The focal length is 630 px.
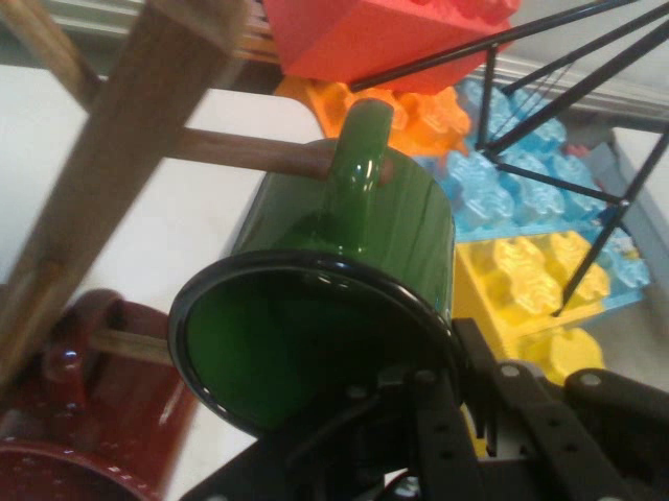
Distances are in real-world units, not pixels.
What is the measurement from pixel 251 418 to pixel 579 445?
0.118 metres

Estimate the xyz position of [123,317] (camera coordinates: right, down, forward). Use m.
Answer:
(-0.108, 0.035, 0.324)

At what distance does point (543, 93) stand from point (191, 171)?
97.0cm

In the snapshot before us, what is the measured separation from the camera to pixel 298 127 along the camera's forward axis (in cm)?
66.5

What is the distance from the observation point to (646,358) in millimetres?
1434

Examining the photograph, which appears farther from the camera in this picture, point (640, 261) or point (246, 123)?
point (640, 261)

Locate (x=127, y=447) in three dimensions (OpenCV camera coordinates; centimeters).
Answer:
(-9.6, 9.2, 29.5)

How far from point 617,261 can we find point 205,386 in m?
1.081

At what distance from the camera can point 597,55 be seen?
4.491 feet

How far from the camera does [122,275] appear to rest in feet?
1.484

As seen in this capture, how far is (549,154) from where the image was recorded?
1270 millimetres

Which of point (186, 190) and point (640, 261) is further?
point (640, 261)

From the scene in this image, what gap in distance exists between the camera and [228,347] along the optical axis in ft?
0.636

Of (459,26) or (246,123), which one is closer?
(246,123)

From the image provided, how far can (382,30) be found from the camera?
0.801m

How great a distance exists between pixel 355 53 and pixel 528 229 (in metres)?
0.423

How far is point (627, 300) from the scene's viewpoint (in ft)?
3.777
